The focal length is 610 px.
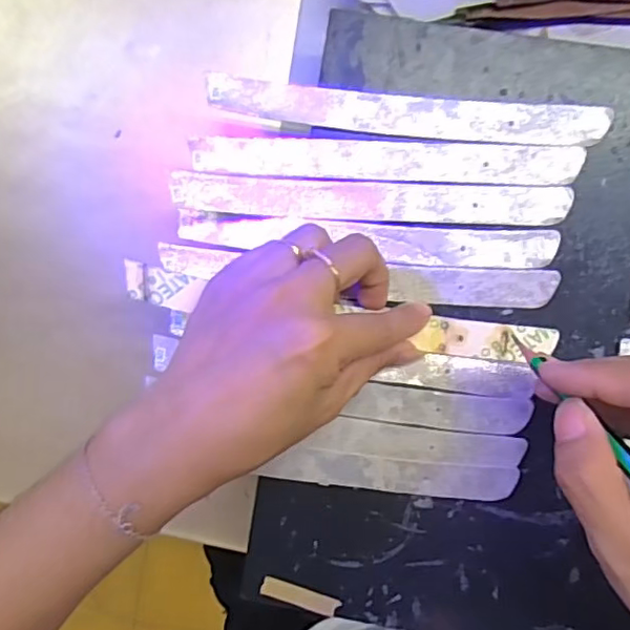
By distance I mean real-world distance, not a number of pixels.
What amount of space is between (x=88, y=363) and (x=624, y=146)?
0.32 metres

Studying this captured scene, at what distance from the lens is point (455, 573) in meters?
0.31

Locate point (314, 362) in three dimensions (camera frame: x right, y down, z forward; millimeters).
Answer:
(0, 18, 233)

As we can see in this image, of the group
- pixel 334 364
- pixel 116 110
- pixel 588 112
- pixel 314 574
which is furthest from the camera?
pixel 116 110

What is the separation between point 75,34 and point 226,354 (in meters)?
0.23

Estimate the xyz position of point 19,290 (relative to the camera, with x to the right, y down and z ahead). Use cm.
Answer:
(-18.0, -1.5, 37.0)

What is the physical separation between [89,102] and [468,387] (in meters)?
0.27

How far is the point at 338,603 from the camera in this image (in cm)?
32.2

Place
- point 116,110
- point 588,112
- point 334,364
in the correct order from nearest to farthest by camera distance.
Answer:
point 334,364 → point 588,112 → point 116,110

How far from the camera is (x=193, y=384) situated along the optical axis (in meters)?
0.25

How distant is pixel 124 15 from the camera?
1.141 ft

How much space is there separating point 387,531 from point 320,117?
8.39 inches

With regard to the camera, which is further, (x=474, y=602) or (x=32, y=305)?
(x=32, y=305)

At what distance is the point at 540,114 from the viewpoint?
0.29 metres

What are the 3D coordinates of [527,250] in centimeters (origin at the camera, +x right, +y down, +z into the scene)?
(10.3, -3.1, 29.3)

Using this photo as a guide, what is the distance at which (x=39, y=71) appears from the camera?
0.36 meters

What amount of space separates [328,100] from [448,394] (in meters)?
0.16

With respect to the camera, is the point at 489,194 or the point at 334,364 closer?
the point at 334,364

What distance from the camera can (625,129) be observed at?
0.940ft

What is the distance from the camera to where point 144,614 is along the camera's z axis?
3.920ft

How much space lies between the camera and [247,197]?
301 mm

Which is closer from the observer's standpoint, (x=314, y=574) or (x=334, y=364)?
(x=334, y=364)

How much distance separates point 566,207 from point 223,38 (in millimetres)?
210
